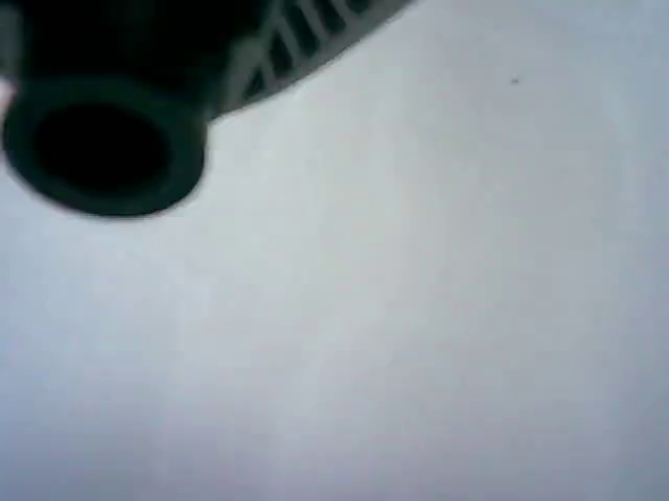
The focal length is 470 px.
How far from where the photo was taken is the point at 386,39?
0.162 meters

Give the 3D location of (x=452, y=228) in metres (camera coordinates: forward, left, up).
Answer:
(0.191, -0.043, 0.009)

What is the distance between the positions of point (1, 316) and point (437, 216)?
20.3cm

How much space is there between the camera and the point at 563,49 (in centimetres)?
16.2

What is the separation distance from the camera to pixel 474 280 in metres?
0.201

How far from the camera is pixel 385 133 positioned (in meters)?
0.176

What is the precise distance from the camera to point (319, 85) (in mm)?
169

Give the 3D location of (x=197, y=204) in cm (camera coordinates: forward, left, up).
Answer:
(19.1, 6.0, 1.9)

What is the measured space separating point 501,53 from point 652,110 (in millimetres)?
59

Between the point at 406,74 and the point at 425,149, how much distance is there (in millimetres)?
28

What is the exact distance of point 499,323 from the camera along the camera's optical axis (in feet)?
0.689

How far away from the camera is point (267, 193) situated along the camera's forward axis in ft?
0.616

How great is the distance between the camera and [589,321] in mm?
208

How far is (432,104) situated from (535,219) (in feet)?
0.206
